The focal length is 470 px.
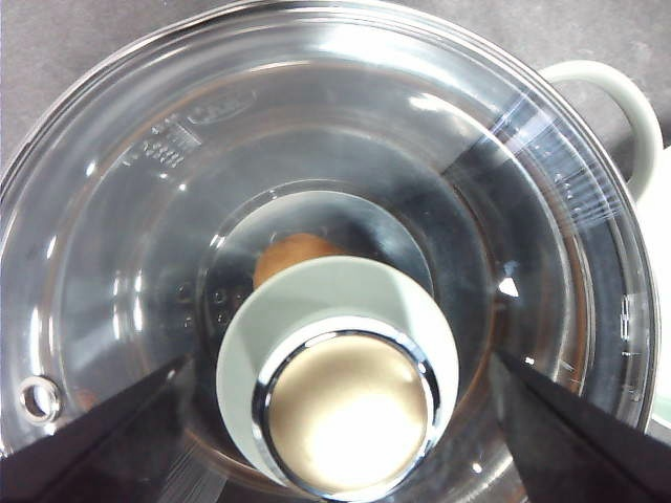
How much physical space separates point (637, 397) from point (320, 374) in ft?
0.460

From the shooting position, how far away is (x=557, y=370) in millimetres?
213

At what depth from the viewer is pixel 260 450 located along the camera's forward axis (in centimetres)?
11.7

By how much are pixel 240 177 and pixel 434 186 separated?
10.1cm

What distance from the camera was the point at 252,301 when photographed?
13.3 centimetres

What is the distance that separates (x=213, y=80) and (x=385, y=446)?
134mm

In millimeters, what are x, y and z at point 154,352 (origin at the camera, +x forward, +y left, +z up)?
(241, 98, -51)

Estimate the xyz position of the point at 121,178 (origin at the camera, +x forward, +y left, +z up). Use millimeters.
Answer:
(185, 88, 28)

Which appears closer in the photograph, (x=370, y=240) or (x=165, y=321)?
(x=165, y=321)

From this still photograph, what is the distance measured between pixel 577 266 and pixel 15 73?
0.327 meters

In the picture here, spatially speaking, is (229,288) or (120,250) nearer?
(120,250)

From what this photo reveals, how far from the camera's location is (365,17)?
161 millimetres

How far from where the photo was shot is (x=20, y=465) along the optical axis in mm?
75

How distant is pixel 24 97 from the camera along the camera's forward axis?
286 mm

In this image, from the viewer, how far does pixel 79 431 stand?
0.086 m

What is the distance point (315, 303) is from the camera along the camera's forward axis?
12.1cm

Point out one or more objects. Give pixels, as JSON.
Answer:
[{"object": "glass lid", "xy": [316, 156]}]
